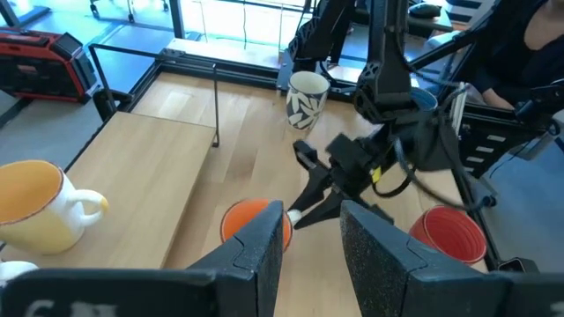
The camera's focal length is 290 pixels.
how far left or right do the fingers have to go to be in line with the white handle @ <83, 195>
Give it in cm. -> left by 24.6cm
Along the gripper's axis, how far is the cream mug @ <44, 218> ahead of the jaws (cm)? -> 16.3cm
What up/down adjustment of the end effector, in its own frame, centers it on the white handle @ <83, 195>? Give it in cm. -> down by 9.4cm
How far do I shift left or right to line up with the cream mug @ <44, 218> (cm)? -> left by 26.6cm
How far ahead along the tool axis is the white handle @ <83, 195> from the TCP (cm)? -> 19.9cm
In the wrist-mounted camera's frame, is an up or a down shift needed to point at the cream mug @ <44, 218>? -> down
